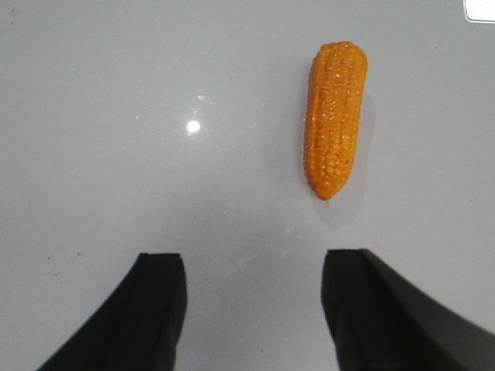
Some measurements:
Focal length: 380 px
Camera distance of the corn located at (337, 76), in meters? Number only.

0.300

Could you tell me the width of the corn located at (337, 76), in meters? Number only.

0.040

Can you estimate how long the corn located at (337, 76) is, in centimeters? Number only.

12.9

